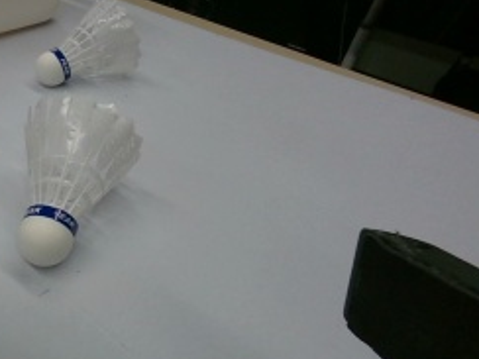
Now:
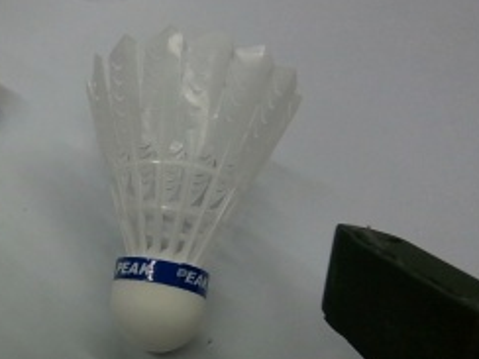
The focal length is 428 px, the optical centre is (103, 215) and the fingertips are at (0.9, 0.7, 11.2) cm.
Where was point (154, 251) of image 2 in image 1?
[46, 202]
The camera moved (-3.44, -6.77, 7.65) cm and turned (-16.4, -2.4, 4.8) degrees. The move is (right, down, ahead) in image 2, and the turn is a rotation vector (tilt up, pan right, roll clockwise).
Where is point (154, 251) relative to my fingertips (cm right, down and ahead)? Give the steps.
Match in image 1: (46, 202)
Lens distortion: small
Without the rotation = (46, 202) rotated by (16.4, 2.4, -4.8) degrees = (56, 80)
Parallax in y = 80 - 251 = -171 px
Pixels from centre = 80 - 215 = -135 px
Depth = (focal length * move down - pixels from centre * move ahead) / parallax = (428 * (-6.77) - (-135) * 7.65) / (-171) = (-2897.56 - (-1032.75)) / (-171) = -1864.81 / (-171) = 10.9 cm
Right of the camera = (x - centre x) * depth / focal length = (154 - 103) * 10.9 / 428 = 1.3 cm
Down from the camera = (y - centre y) * depth / focal length = (251 - 215) * 10.9 / 428 = 0.9 cm
Offset = (right, down, depth) - fingertips = (1.3, 0.9, 10.9) - (0.9, 0.7, 11.2) = (0.4, 0.2, -0.3) cm
Between the fingers? yes
